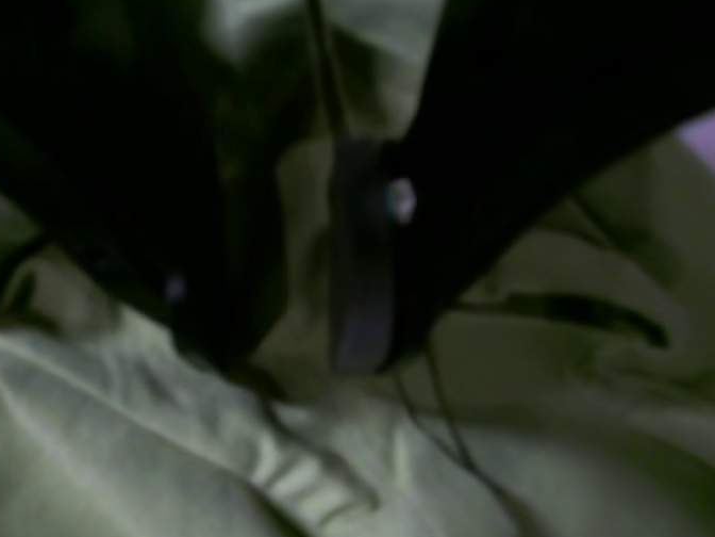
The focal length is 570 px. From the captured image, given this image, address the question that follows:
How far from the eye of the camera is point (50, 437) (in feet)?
0.307

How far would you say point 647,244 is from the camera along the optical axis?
145 mm

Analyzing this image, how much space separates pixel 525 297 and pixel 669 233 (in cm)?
4.0

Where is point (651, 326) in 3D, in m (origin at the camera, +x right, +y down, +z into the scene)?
(0.067, 0.014, 0.143)

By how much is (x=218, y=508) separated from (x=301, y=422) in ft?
0.072

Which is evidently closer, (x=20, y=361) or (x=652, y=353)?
(x=20, y=361)

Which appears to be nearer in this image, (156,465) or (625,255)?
(156,465)

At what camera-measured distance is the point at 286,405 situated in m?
0.110

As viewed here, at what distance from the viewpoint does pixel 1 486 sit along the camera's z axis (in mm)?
93

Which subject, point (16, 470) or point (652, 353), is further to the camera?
point (652, 353)

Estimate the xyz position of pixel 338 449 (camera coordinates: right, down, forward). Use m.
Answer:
(-0.003, 0.035, 0.110)

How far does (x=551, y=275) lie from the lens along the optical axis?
0.135m

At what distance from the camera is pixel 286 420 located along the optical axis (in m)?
0.108

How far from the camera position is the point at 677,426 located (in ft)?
0.480

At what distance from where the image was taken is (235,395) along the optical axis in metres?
0.104

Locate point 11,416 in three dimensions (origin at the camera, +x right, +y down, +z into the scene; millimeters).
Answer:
(-61, 26, 94)

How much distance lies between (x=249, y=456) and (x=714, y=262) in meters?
0.119

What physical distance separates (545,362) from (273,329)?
66mm

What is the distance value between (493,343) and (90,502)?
89mm

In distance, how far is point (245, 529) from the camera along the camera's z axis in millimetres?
100
